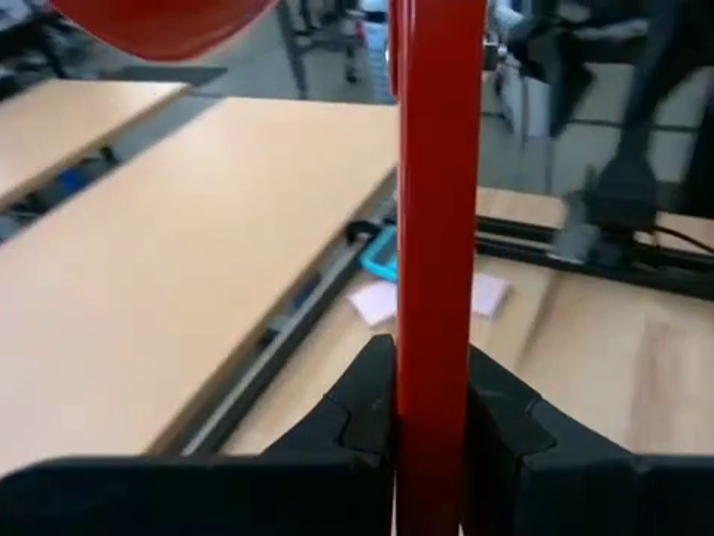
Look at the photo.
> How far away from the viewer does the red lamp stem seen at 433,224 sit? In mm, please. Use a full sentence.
In camera coordinates, the red lamp stem seen at 433,224 has a depth of 68 mm.
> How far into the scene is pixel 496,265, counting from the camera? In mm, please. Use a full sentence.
Pixel 496,265 lies at roughly 780 mm from the camera.
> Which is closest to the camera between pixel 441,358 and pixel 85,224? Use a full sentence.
Between pixel 441,358 and pixel 85,224, the one that comes first in depth is pixel 441,358.
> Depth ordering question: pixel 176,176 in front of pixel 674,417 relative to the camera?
nope
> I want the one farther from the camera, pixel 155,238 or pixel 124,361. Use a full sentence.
Depth comparison of pixel 155,238 and pixel 124,361: the farther is pixel 155,238.
